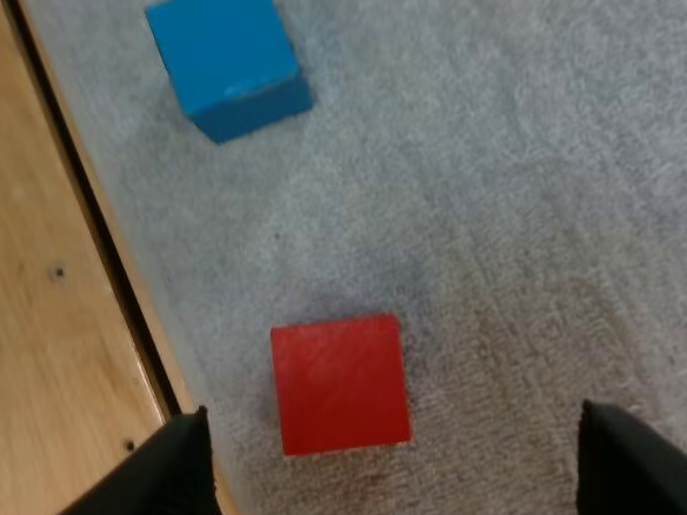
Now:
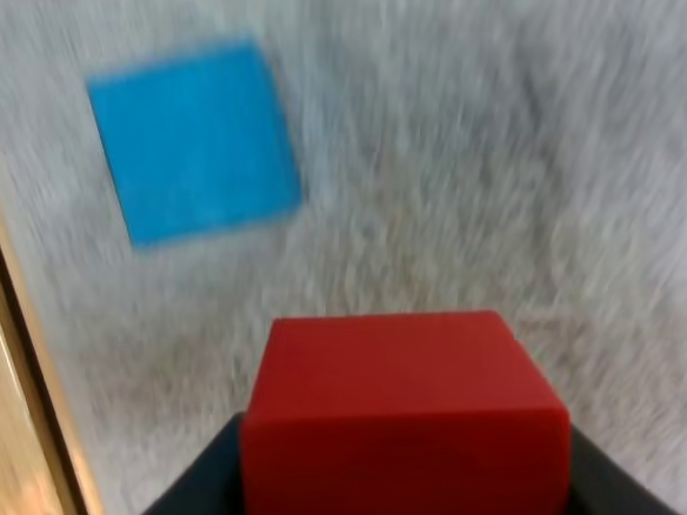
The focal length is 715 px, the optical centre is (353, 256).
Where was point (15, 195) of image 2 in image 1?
[96, 129]
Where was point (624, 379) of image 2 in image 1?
[597, 213]
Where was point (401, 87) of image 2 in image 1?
[377, 9]
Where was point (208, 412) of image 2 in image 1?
[257, 282]
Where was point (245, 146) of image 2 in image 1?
[258, 27]
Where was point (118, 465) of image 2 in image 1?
[188, 336]
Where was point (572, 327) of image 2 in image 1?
[544, 175]
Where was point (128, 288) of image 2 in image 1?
[185, 190]
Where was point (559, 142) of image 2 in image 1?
[506, 32]
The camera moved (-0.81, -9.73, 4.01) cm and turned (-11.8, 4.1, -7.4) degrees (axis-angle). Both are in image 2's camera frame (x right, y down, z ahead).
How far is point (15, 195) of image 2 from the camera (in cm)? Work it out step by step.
Same point in image 1: (96, 129)
Lens distortion: small
Without the rotation = (96, 129) rotated by (11.8, -4.1, 7.4) degrees = (48, -77)
Shift in y = -77 - 195 = -272 px
Pixels from centre = -77 - 256 = -333 px
Depth = (focal length * move down - pixels from centre * move ahead) / shift = (715 * (-9.73) - (-333) * 4.01) / (-272) = (-6956.95 - (-1335.33)) / (-272) = -5621.62 / (-272) = 20.7 cm
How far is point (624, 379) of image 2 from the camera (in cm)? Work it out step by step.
Same point in image 1: (597, 213)
Lens distortion: small
Without the rotation = (597, 213) rotated by (11.8, -4.1, 7.4) degrees = (560, 94)
Shift in y = 94 - 379 = -285 px
Pixels from centre = 94 - 256 = -162 px
Depth = (focal length * move down - pixels from centre * move ahead) / shift = (715 * (-9.73) - (-162) * 4.01) / (-285) = (-6956.95 - (-649.62)) / (-285) = -6307.33 / (-285) = 22.1 cm
